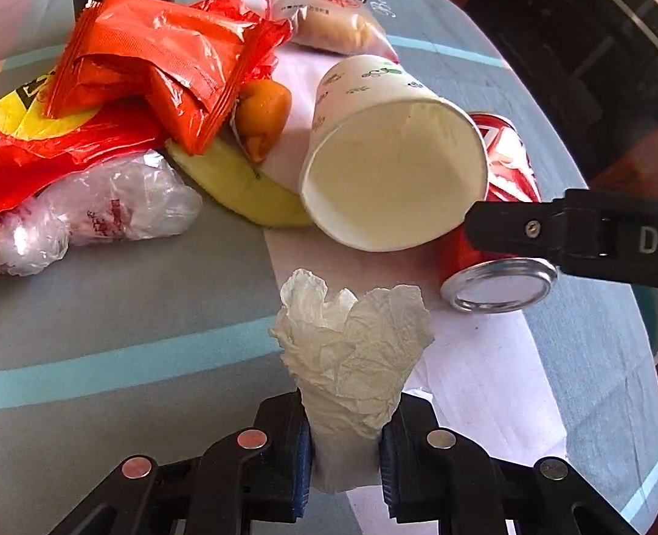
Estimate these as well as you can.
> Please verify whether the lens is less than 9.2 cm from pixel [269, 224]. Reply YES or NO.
NO.
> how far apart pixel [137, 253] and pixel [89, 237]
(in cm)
About 2.4 cm.
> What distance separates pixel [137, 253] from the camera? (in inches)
About 5.7 in.
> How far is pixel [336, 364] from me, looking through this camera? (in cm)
About 8.9 cm.
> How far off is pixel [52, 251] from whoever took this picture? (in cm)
About 10.7 cm.
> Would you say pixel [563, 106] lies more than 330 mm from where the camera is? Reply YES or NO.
YES.
